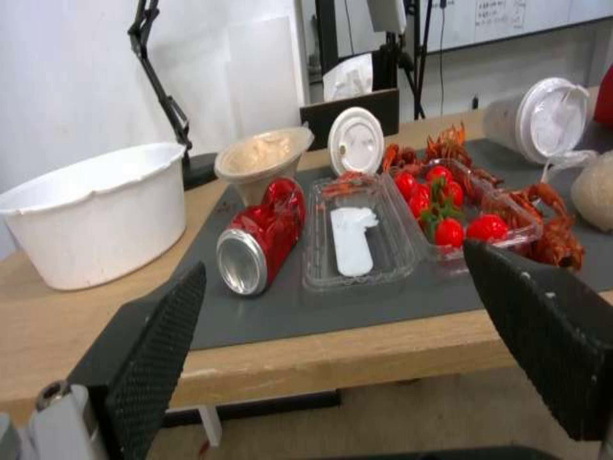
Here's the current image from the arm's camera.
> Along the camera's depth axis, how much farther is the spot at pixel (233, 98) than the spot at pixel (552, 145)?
approximately 38.5 centimetres
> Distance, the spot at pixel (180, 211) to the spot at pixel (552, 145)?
approximately 51.9 centimetres
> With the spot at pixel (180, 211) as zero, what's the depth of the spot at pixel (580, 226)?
approximately -14.4 centimetres
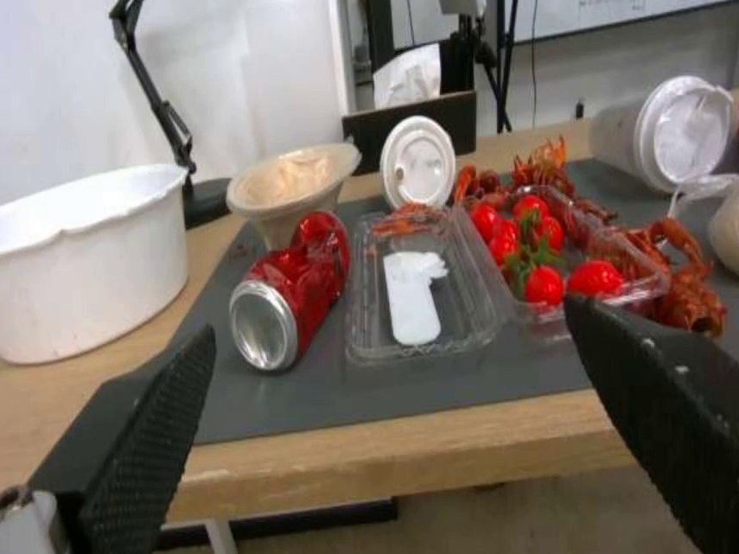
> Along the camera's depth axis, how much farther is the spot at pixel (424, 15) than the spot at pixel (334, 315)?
approximately 209.6 centimetres
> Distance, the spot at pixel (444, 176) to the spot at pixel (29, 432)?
approximately 42.2 centimetres
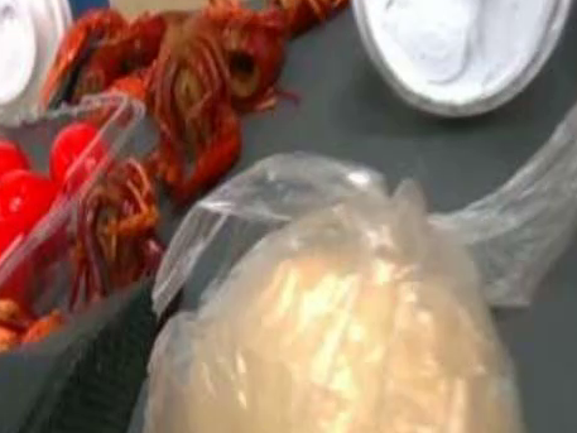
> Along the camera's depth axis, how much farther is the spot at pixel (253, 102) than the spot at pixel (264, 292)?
approximately 19.3 centimetres
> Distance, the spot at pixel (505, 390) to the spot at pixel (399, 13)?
approximately 14.9 centimetres
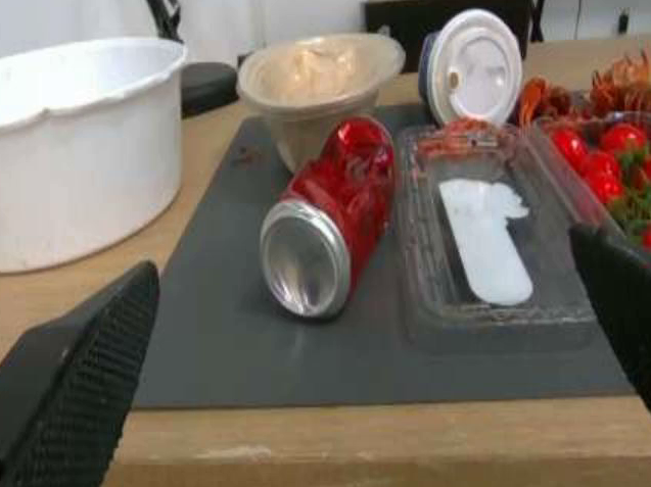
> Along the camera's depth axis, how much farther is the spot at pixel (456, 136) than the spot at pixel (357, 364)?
approximately 16.1 centimetres
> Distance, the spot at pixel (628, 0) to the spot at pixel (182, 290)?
approximately 297.7 centimetres
